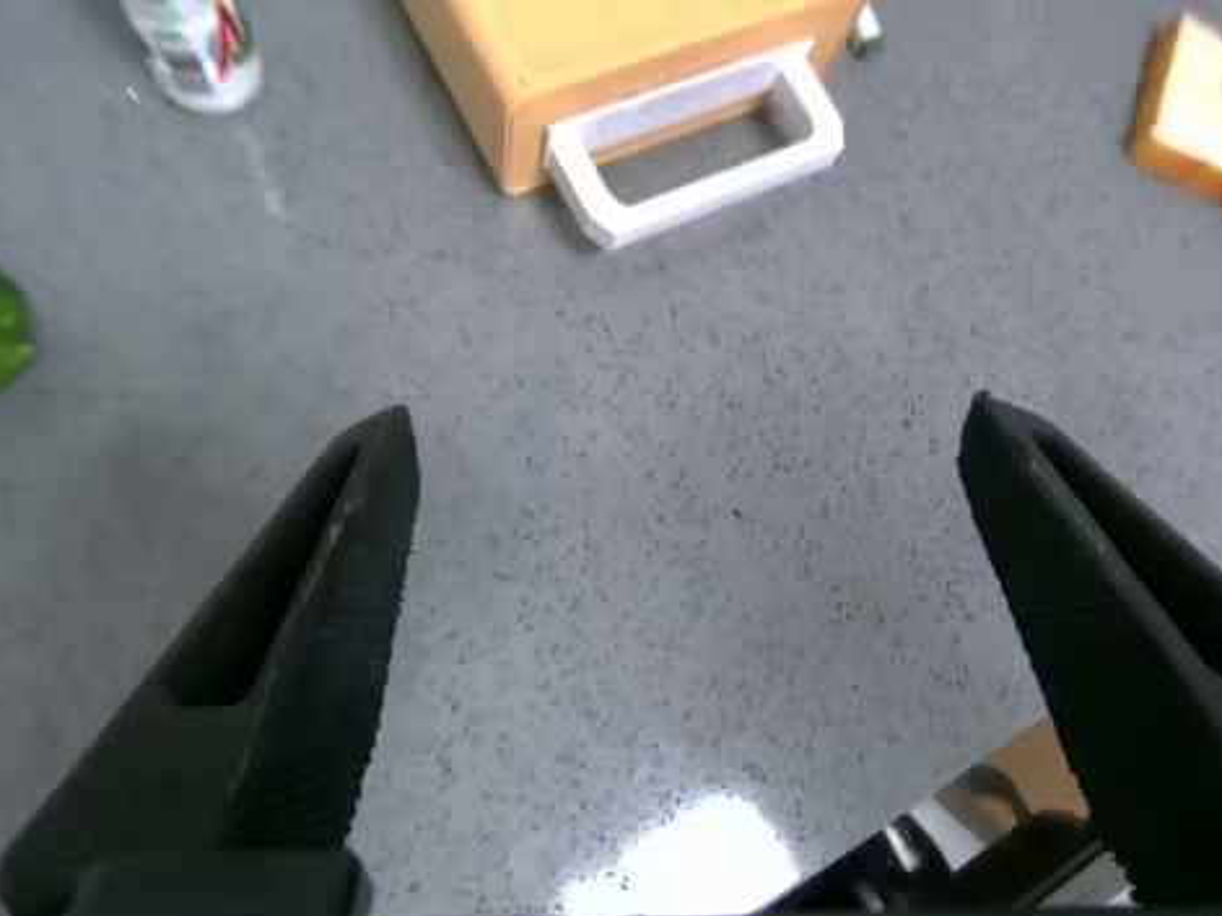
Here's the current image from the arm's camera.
Check whether the white handle measures more than 9.9 centimetres from side to side. Yes or no?
no
